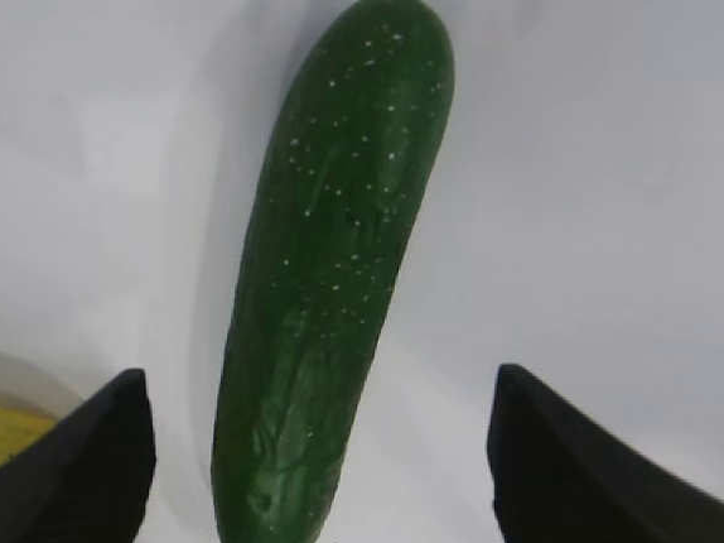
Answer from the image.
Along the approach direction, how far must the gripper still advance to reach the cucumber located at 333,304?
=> Around 3.9 centimetres forward.
